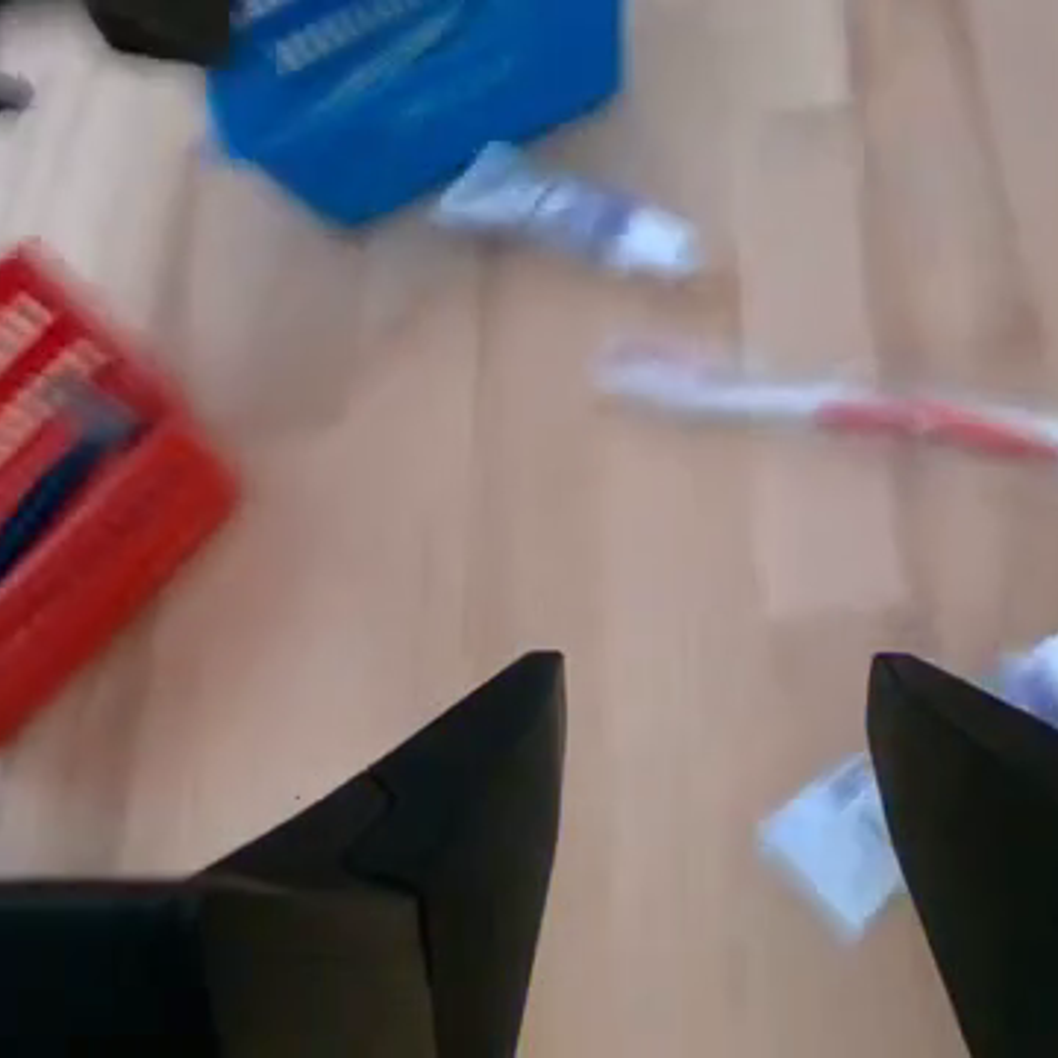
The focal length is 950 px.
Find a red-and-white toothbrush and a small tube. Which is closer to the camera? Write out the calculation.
Red-and-white toothbrush: at (868, 418), depth ≈ 28.9 cm
Small tube: at (565, 216), depth ≈ 32.0 cm
Compare the depths: 28.9 < 32.0
Answer: red-and-white toothbrush
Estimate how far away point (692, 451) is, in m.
0.299
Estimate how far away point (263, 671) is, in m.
0.303
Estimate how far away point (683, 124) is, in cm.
34.9
